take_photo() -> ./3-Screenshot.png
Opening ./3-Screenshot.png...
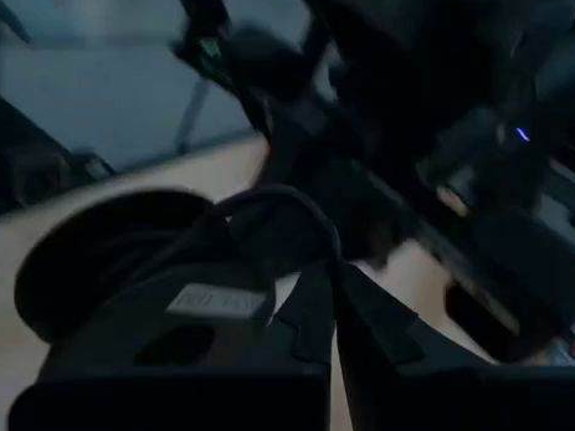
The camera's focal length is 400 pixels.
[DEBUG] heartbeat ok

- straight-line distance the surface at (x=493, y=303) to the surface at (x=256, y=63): 137 millimeters.
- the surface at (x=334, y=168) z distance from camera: 155 millimeters.
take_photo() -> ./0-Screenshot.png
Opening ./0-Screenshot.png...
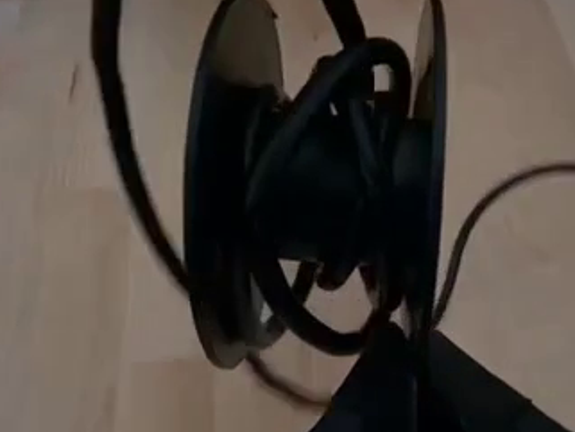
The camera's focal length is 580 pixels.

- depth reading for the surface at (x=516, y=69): 344 millimeters.
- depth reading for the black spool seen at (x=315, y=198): 111 millimeters.
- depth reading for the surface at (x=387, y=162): 109 millimeters.
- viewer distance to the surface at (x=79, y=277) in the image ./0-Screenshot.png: 301 millimeters.
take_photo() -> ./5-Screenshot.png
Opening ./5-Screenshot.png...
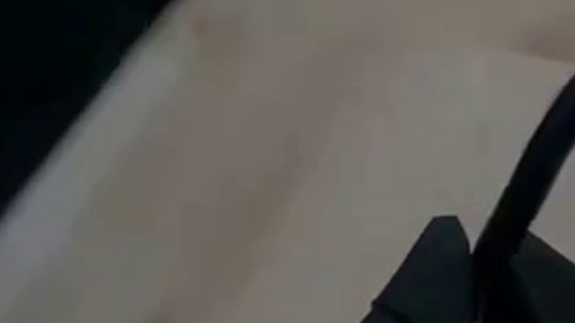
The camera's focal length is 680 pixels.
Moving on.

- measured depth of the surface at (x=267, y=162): 268 millimeters.
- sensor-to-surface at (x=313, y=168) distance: 259 millimeters.
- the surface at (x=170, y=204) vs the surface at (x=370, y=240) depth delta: 38 millimeters.
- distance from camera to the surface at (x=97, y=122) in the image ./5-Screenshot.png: 312 millimeters.
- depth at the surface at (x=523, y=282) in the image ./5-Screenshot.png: 77 millimeters.
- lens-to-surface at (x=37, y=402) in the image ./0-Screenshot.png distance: 268 millimeters.
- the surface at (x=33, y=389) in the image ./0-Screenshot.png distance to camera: 272 millimeters.
